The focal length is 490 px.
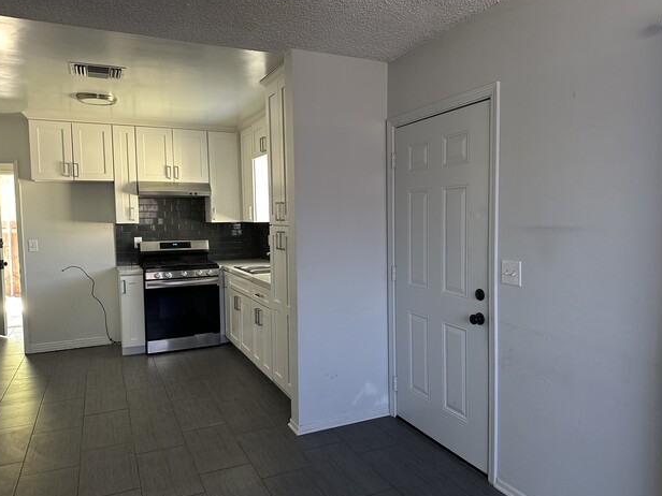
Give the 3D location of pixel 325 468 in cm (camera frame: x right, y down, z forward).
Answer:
(-3, 122, 268)

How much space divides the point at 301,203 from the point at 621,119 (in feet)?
5.75

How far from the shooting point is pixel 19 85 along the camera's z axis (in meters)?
3.79

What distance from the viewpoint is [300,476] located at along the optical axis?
2.61 meters

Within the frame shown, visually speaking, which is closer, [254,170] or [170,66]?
[170,66]

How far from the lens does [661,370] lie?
1.69m

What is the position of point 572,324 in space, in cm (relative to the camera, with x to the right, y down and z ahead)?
(100, 32, 201)

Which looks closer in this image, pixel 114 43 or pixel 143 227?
pixel 114 43

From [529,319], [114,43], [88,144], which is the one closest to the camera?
[529,319]

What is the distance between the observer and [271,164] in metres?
3.46

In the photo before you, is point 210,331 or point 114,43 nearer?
point 114,43

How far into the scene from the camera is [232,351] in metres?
5.04

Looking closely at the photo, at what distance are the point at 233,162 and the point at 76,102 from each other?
1.65 meters

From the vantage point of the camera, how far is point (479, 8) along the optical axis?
2.36 m

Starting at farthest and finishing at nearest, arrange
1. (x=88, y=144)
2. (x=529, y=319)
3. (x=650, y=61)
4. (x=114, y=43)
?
(x=88, y=144) → (x=114, y=43) → (x=529, y=319) → (x=650, y=61)

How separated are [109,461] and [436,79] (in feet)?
9.41

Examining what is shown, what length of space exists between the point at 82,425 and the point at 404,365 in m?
2.20

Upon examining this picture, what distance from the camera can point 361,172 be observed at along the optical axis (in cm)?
315

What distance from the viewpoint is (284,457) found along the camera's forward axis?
2807 millimetres

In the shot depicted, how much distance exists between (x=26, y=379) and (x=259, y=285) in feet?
7.39

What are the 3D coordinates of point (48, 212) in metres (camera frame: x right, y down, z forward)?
(-2.93, -0.37, 5.09)

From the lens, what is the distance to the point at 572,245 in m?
1.99

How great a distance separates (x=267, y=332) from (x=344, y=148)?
5.31 feet
